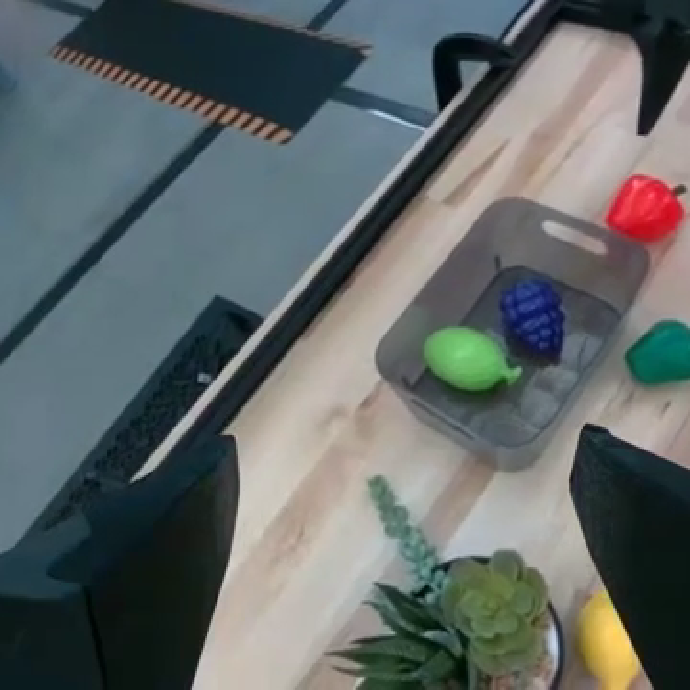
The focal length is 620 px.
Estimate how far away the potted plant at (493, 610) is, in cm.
37.7
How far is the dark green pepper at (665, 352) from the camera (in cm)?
47.3
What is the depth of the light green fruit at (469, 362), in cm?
50.4
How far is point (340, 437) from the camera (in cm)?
54.2
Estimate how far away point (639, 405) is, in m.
0.488
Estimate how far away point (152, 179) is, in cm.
215.8
